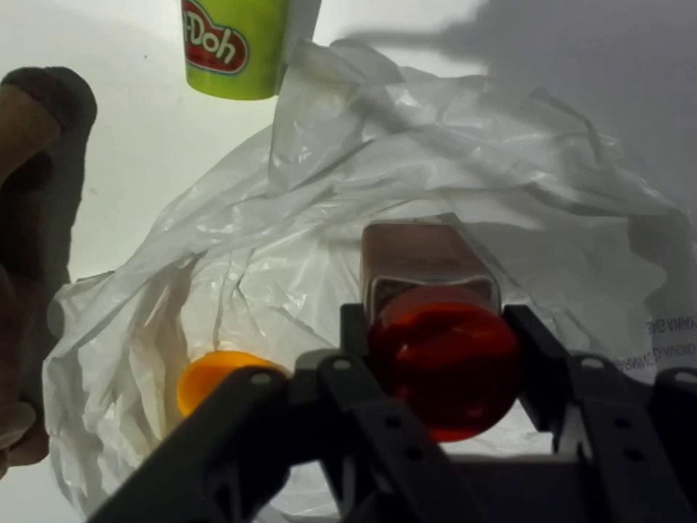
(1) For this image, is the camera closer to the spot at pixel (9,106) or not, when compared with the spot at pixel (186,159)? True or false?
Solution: true
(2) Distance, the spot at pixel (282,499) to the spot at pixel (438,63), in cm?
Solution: 25.5
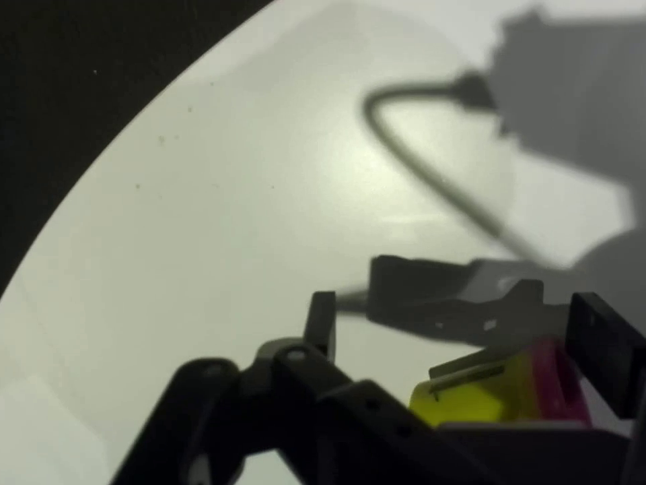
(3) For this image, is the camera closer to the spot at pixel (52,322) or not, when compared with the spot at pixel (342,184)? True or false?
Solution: false
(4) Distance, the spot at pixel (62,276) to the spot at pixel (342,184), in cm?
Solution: 15.1
